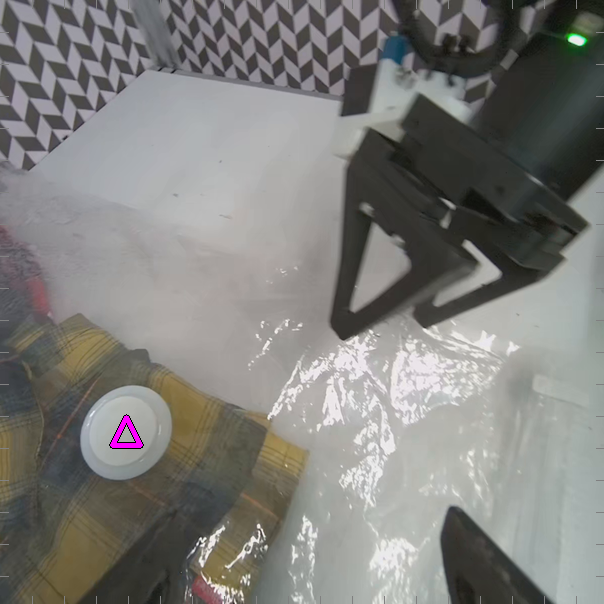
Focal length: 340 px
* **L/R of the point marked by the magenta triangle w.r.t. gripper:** Left.
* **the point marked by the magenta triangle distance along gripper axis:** 106 millimeters.
